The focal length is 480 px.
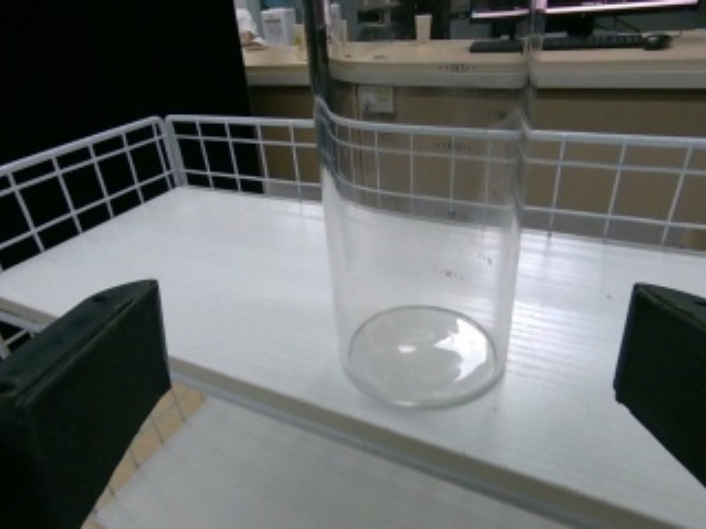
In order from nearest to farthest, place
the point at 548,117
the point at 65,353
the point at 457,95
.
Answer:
1. the point at 65,353
2. the point at 457,95
3. the point at 548,117

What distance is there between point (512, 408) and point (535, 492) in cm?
2.6

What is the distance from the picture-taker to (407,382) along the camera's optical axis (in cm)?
14.8

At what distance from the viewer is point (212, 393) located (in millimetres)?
176

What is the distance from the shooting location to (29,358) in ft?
0.21

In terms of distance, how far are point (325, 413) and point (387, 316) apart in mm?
39

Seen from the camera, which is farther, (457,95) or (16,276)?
(16,276)

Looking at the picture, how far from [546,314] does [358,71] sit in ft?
0.40

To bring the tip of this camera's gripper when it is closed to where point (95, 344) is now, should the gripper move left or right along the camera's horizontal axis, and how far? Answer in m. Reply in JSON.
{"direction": "left", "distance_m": 0.044}

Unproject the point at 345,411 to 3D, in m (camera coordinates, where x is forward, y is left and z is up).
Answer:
(0.151, 0.003, -0.046)

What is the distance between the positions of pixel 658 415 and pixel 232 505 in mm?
330

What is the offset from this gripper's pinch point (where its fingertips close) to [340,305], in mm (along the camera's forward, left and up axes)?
(44, 11, -7)

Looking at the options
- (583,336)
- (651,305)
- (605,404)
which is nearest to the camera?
(651,305)

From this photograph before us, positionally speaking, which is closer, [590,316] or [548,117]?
[590,316]

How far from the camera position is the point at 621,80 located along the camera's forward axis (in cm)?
124.3

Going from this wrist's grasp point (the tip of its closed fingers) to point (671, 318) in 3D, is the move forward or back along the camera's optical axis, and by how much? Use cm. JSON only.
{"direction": "back", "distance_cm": 3.1}

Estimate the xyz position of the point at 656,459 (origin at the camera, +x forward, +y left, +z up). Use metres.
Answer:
(0.130, -0.082, -0.053)

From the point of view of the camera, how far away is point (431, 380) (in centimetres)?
14.6

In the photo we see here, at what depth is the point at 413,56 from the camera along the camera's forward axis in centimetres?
11.3

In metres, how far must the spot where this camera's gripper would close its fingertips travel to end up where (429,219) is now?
0.03

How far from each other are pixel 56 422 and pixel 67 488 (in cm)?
1.0

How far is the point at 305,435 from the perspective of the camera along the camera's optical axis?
394 millimetres

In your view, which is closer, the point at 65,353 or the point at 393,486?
the point at 65,353

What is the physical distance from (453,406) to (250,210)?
0.20 m

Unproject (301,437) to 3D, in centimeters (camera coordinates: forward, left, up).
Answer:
(39.3, 4.3, -14.2)

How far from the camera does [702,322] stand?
0.252ft

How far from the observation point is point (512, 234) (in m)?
0.14
